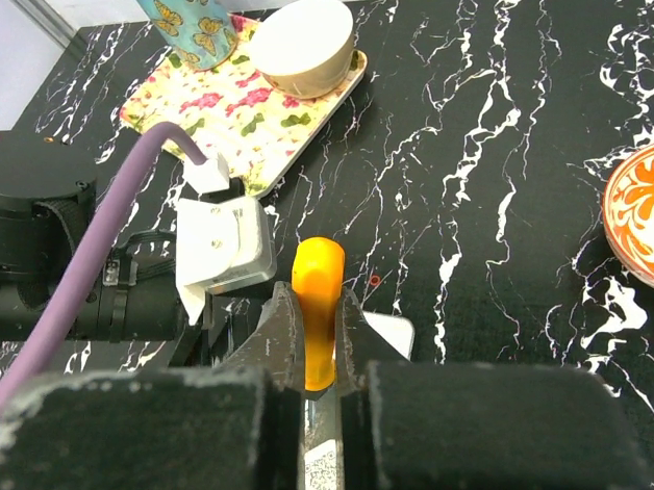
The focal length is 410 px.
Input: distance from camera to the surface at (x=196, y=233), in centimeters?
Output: 20.4 cm
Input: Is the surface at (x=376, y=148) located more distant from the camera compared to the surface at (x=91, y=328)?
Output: yes
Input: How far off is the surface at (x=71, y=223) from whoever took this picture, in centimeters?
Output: 19.3 cm
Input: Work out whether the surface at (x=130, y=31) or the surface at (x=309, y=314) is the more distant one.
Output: the surface at (x=130, y=31)
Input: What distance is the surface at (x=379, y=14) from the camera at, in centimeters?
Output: 49.9 cm
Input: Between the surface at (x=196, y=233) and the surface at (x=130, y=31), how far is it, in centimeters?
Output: 64.0 cm
